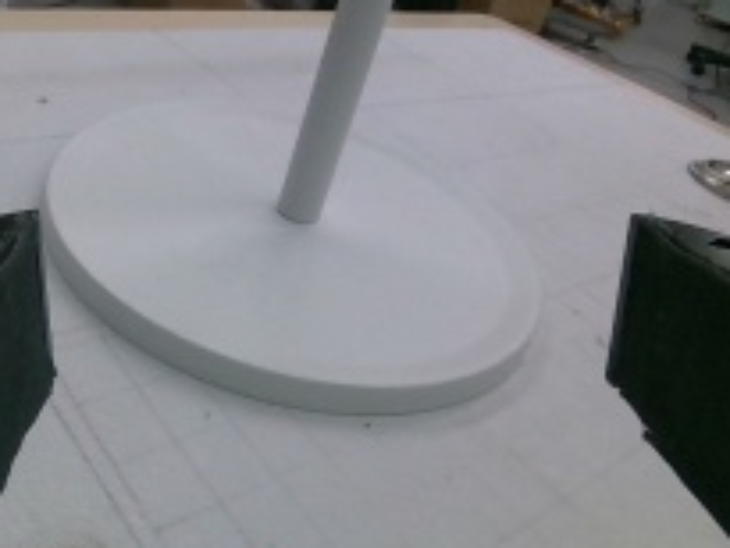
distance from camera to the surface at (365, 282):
11.6 inches
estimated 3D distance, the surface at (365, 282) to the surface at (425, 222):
2.6 inches
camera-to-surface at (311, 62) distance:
20.7 inches
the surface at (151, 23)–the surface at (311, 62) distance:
4.8 inches
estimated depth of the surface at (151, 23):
20.9 inches
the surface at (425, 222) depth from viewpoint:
13.8 inches
